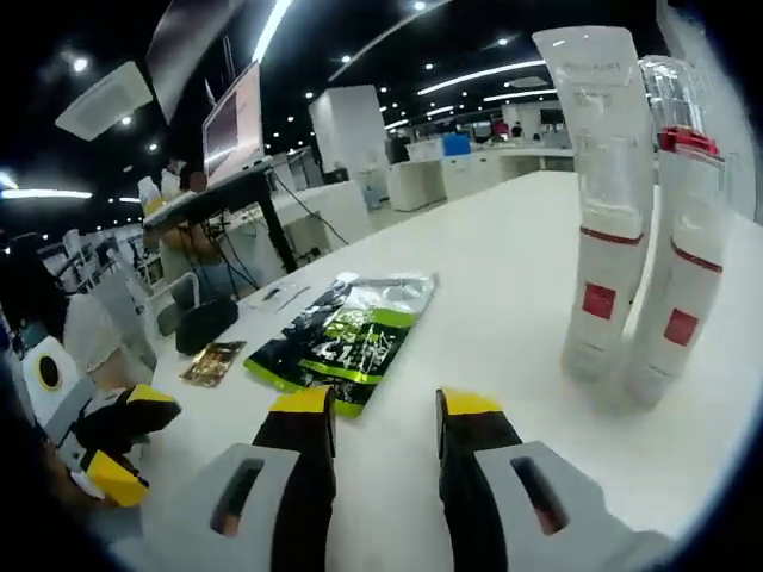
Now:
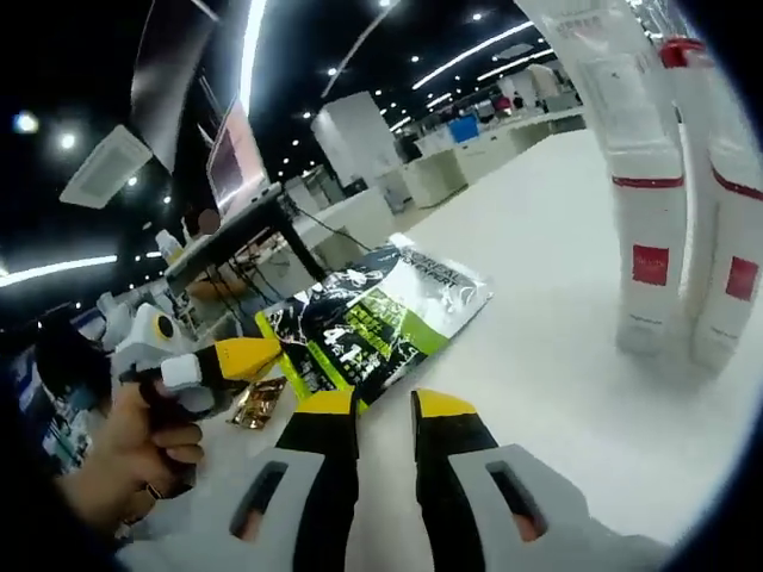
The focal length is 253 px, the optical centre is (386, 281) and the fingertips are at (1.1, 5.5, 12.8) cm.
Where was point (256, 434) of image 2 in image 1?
[208, 391]
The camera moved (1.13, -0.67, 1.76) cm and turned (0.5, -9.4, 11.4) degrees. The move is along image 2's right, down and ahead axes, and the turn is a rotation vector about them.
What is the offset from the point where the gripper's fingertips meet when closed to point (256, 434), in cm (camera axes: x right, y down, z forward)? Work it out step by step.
Same point in image 1: (208, 391)
Lens distortion: too large to triangulate
Estimated depth: about 17.3 cm
Right of the camera: about -11.5 cm
Down from the camera: about 13.6 cm
From the fingertips = (right, down, depth) - fingertips = (-11.5, 13.6, 17.3) - (1.1, 5.5, 12.8) = (-12.6, 8.1, 4.5) cm
Would the fingertips close on that exact spot? no
